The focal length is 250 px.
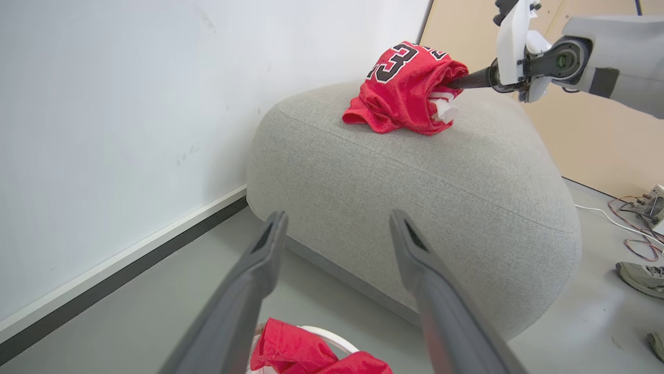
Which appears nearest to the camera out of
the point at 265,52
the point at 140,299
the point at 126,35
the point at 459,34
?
the point at 126,35

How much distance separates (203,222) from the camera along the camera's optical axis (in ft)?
1.878

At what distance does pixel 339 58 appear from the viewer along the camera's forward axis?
0.778m

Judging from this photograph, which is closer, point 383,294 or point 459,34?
point 383,294

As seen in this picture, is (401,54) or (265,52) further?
(265,52)

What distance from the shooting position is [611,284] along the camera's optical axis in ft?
2.427

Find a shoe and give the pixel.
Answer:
(641, 278)

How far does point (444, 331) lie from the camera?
0.065 m

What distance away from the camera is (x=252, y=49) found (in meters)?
0.494

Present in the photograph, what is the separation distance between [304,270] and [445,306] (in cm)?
52.7

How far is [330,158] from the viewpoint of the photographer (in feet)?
1.296

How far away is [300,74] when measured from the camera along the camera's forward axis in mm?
654

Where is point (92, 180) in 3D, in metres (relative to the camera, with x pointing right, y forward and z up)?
(-0.342, 0.346, 0.025)

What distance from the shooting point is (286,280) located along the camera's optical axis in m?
0.542

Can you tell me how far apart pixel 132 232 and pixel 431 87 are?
0.554 m

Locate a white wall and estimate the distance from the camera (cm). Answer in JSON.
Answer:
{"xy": [103, 104], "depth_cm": 31.9}

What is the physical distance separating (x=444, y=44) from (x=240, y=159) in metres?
1.308

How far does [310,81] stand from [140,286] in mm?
628

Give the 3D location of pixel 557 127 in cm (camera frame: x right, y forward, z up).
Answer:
(118.3, 128.4, 37.3)
